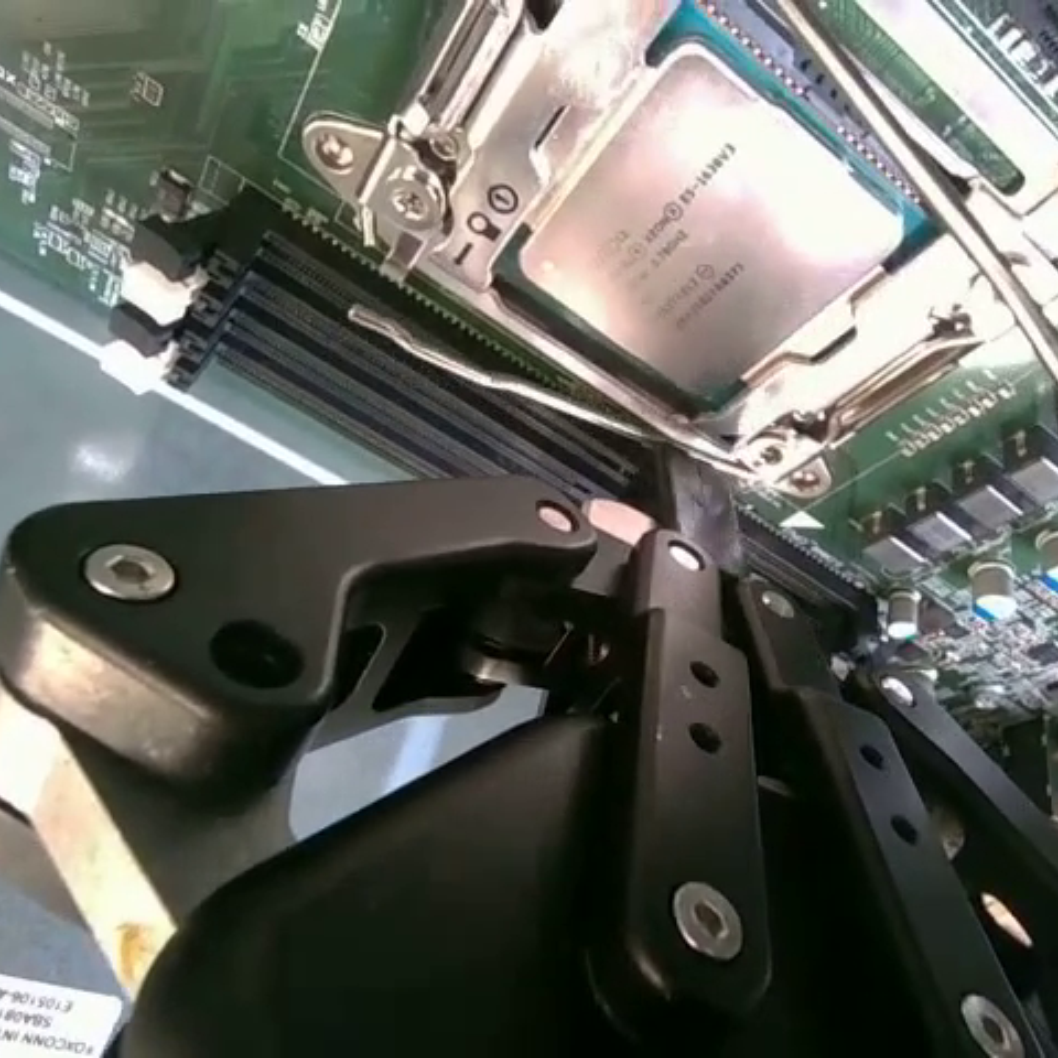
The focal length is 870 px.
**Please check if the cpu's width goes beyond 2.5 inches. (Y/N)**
N

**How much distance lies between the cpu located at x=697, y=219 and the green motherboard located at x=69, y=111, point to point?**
3.8 inches

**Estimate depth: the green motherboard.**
5.0 inches

